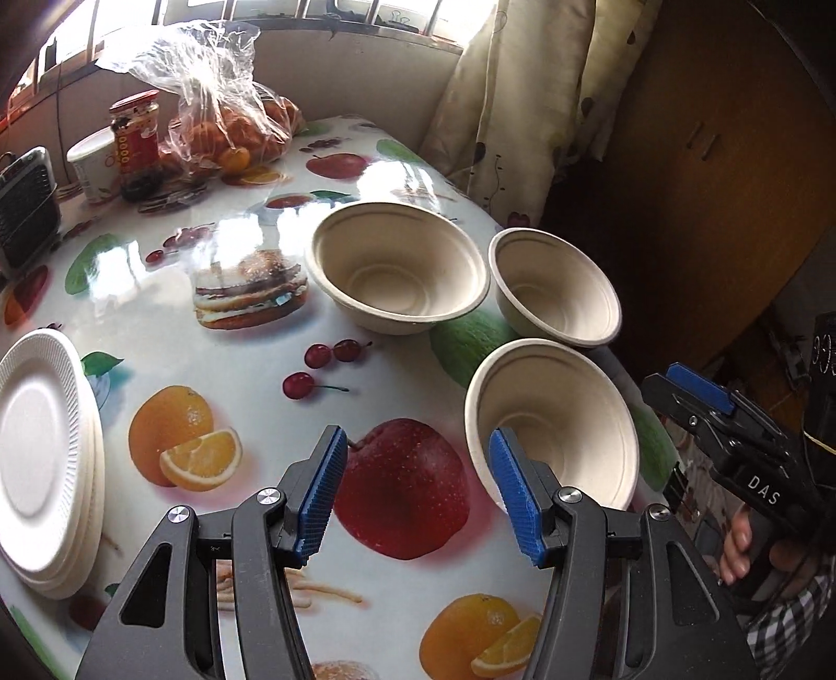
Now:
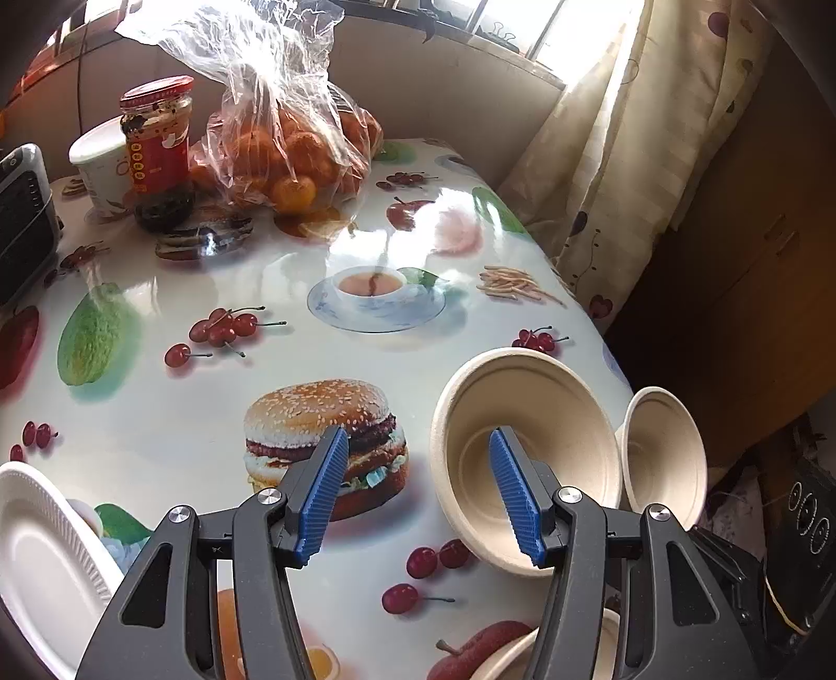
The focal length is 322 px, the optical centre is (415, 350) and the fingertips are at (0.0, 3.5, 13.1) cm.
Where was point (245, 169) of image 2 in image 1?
[199, 149]
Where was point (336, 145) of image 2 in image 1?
[262, 122]
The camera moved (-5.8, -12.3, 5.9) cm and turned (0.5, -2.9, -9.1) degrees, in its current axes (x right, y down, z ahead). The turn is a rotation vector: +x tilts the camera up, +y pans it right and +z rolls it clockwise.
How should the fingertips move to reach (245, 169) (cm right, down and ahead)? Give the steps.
Match in image 1: (199, 149)
Lens distortion: too large to triangulate
Depth: about 22.3 cm
Right of the camera: about -15.1 cm
Down from the camera: about -16.1 cm
Offset = (right, down, depth) - fingertips = (-15.1, -16.1, 22.3) - (0.0, 3.5, 13.1) = (-15.1, -19.6, 9.2) cm
Between the fingers? no
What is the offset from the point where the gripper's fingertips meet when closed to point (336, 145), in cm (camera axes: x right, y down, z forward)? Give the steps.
Match in image 1: (262, 122)
Lens distortion: too large to triangulate
Depth: about 25.0 cm
Right of the camera: about -7.4 cm
Down from the camera: about -19.2 cm
Offset = (right, down, depth) - fingertips = (-7.4, -19.2, 25.0) - (0.0, 3.5, 13.1) = (-7.4, -22.7, 11.9) cm
Between the fingers? no
